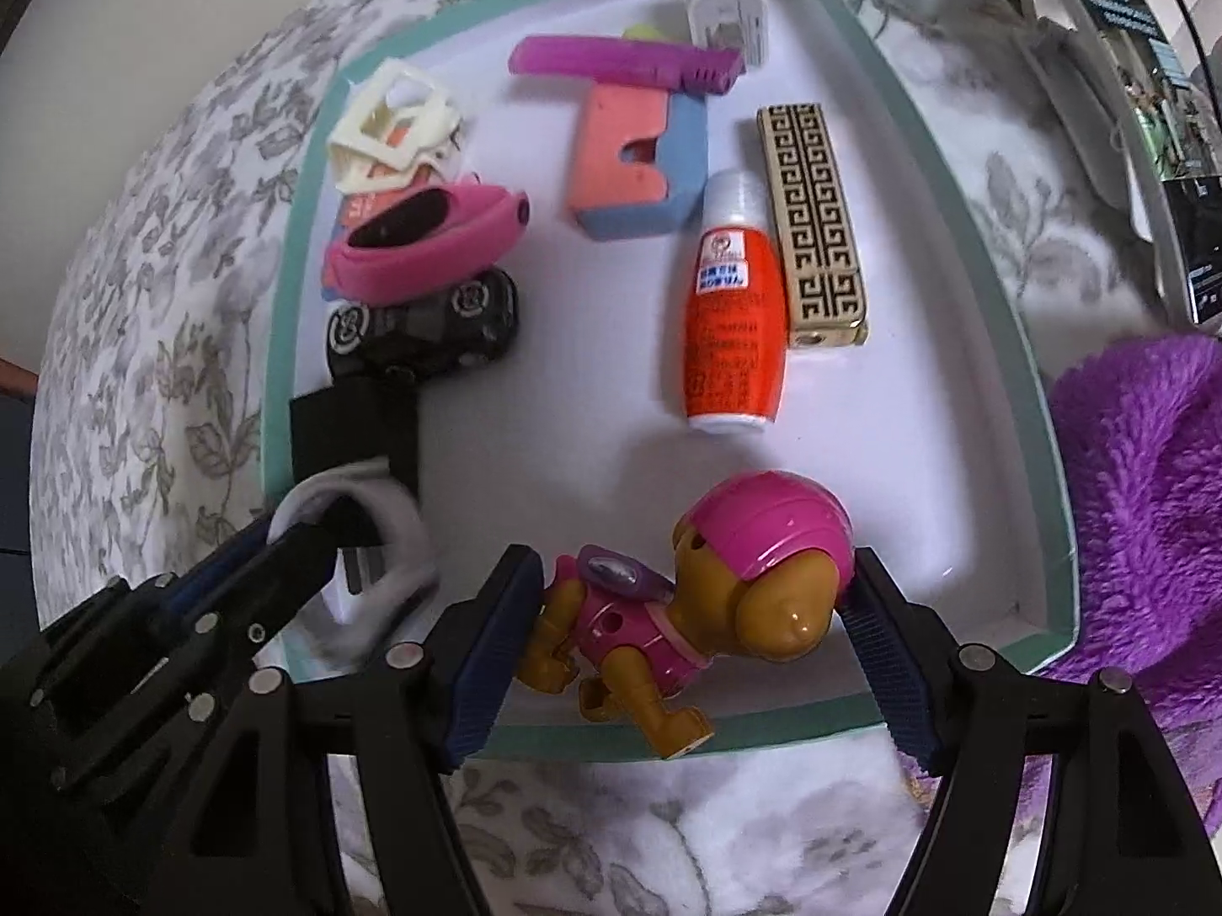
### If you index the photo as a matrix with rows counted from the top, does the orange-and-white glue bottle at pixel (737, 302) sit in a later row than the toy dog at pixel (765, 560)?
no

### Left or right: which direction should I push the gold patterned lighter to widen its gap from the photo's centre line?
right

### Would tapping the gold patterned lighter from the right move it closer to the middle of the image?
yes

